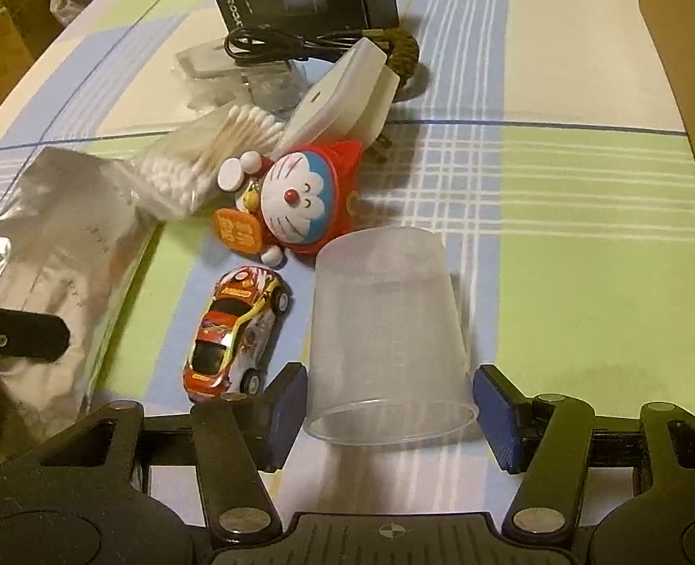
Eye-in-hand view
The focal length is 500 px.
Q: Tell me by how much the spot at (54, 5) is farther from the camera than the spot at (402, 178).
A: 636 millimeters
Q: What's the z-distance of the spot at (400, 190) from the camera?
A: 245 millimeters
Q: Is it the spot at (600, 166) or the spot at (588, 78) that's closer to the camera?
A: the spot at (600, 166)
Q: I want to know how far the spot at (304, 249) is from the camera.
A: 214 millimeters
Q: distance from camera to the spot at (600, 239)?
A: 206 millimeters
Q: Quick check: how far is the spot at (304, 249) from the spot at (600, 239)?
A: 133 millimeters
Q: Can you estimate how far the spot at (54, 5) is from the spot at (400, 190)?
A: 1123 millimeters
